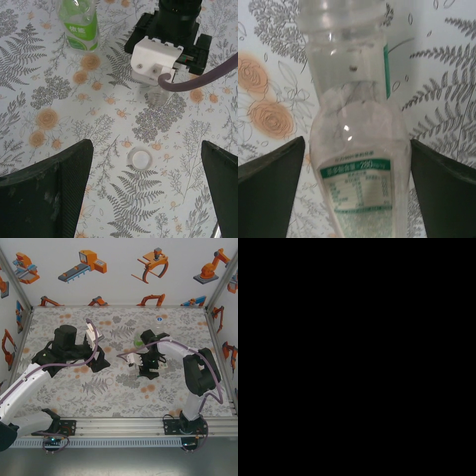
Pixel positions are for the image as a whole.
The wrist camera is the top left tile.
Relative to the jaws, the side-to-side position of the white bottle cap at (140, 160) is 0.01 m left.
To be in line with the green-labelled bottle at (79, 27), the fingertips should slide 0.12 m left.
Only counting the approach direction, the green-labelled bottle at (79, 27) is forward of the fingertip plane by 0.25 m.
